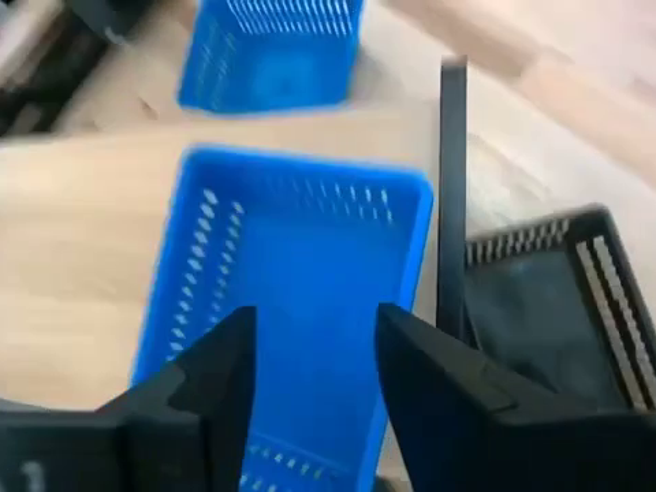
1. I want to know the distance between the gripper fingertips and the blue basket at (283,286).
13.7 centimetres
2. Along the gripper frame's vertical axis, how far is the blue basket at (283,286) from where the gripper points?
down: 5.0 centimetres
